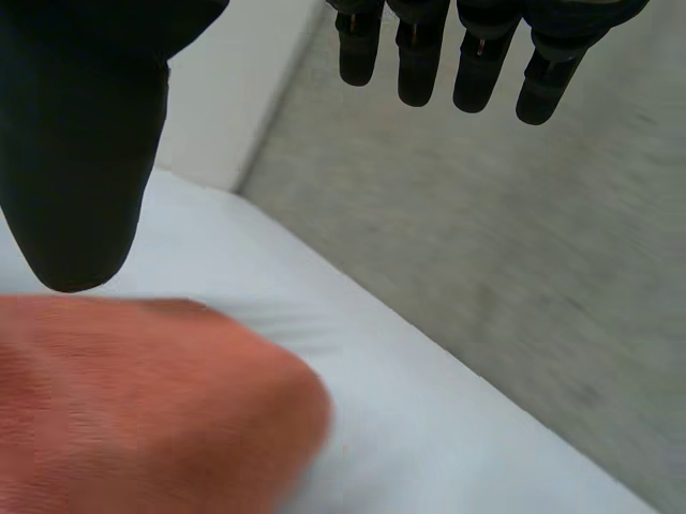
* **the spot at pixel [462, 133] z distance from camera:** 27.4 inches
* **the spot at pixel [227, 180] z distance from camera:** 36.9 inches
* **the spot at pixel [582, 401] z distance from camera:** 22.6 inches
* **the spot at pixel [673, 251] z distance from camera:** 20.9 inches
